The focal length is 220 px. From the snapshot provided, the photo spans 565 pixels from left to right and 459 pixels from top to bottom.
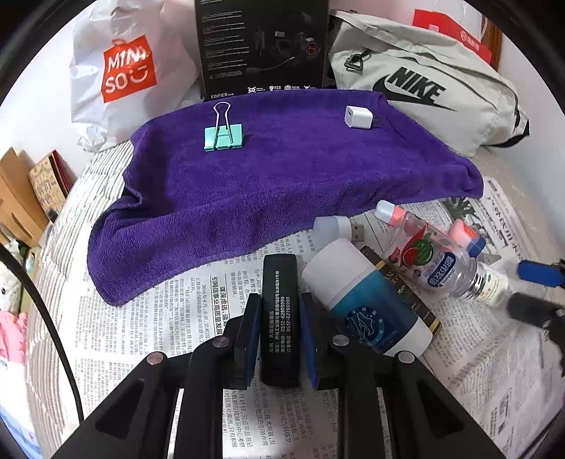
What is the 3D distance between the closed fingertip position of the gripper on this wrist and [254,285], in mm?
18

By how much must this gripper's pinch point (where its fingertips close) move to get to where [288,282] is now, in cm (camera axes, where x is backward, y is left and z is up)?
(0.9, -0.6, 1.4)

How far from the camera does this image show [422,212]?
0.166 m

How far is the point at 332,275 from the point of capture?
3.99 inches

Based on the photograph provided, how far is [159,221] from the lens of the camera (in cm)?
11.4

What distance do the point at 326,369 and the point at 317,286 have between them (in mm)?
46

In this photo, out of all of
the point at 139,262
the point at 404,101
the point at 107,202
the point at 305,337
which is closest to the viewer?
the point at 305,337

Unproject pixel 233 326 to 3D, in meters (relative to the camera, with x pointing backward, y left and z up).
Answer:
(-0.090, 0.020, -0.036)

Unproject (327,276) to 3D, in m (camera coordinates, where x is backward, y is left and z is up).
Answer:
(-0.103, -0.024, -0.015)

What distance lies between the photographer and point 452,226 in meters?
0.140

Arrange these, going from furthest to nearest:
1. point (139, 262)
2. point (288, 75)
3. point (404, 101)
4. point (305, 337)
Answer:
point (288, 75), point (404, 101), point (139, 262), point (305, 337)

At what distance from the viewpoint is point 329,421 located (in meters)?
0.082

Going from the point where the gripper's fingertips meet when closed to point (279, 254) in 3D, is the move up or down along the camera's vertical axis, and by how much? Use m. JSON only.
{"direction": "up", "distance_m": 0.029}

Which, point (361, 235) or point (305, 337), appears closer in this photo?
point (305, 337)

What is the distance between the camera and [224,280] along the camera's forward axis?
134 millimetres

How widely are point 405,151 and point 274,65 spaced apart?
0.247 meters

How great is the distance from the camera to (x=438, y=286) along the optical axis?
113mm

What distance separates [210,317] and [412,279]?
133 mm

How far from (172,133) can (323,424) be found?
305mm

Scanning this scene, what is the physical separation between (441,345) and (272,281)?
12.2 centimetres

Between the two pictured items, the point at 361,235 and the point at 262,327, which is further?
the point at 361,235

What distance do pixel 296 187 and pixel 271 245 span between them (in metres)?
0.044

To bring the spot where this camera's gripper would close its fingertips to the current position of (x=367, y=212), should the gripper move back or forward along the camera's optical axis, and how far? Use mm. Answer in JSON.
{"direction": "forward", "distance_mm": 33}

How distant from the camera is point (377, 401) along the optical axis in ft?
0.153

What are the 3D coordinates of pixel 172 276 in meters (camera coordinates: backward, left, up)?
(-0.134, 0.072, -0.021)

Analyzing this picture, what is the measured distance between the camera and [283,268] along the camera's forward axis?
12.7cm

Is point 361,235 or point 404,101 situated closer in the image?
point 361,235
